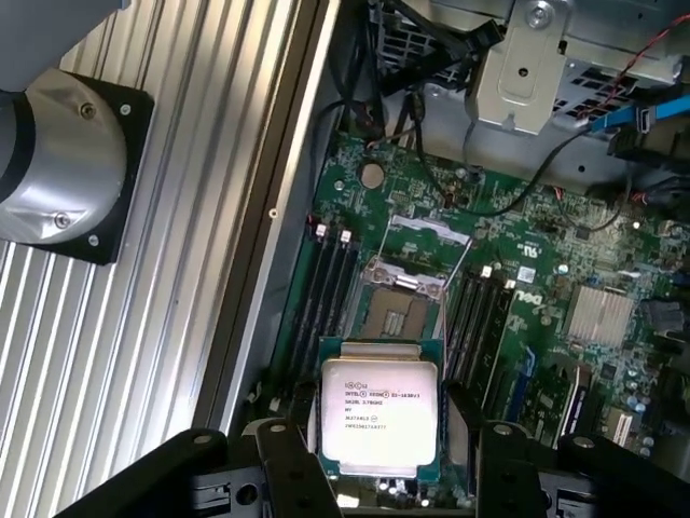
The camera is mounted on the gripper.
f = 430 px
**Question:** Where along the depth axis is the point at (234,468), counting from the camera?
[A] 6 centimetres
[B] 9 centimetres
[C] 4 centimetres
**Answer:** B

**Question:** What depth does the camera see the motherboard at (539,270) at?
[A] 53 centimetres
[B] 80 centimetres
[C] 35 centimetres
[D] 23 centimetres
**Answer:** C

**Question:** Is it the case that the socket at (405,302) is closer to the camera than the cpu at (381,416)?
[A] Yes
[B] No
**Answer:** B

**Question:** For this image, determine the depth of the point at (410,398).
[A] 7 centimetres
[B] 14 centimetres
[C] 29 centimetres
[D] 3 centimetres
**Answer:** B

